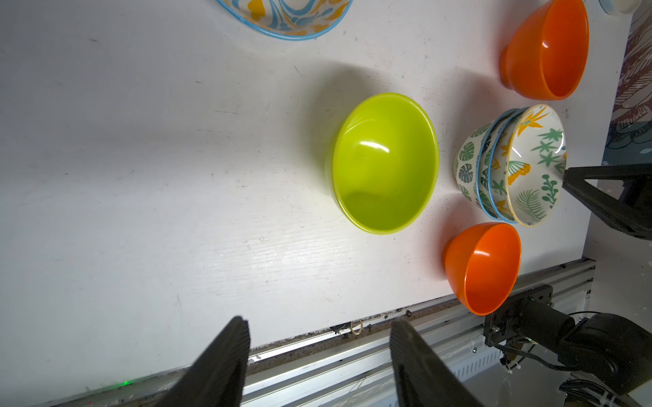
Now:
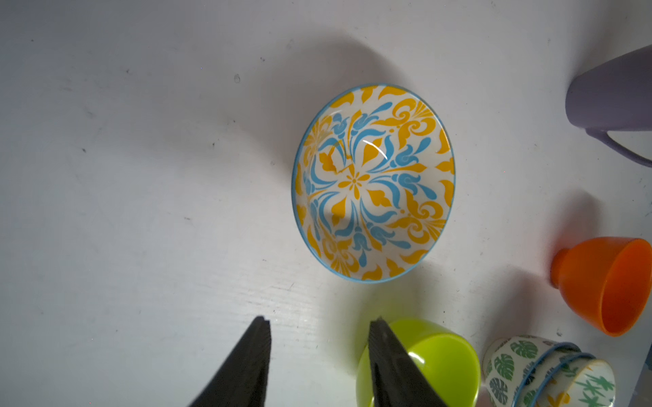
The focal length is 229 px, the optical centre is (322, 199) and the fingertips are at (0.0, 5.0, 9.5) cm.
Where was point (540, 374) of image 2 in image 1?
[494, 136]
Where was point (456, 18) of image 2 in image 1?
out of view
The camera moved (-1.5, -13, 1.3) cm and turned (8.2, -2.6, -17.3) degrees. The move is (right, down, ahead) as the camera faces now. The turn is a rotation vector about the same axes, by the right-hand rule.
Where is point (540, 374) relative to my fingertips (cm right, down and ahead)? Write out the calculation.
Same point in image 1: (494, 136)
Lens distortion: small, but non-square pixels can throw off triangulation
Depth ≈ 22.0 cm
Right of the camera ≈ 21.2 cm
Down from the camera ≈ 15.9 cm
Offset = (right, down, depth) − fingertips = (21.2, 15.9, 22.0) − (0.0, 5.0, 9.5) = (21.2, 10.9, 12.5) cm
Between the fingers? no
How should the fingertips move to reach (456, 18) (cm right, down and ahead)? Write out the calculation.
Same point in image 1: out of view, so can't triangulate
Depth ≈ 21.1 cm
Right of the camera ≈ 12.4 cm
Down from the camera ≈ -15.7 cm
Offset = (right, down, depth) − fingertips = (12.4, -15.7, 21.1) − (0.0, 5.0, 9.5) = (12.4, -20.7, 11.6) cm
Between the fingers? no
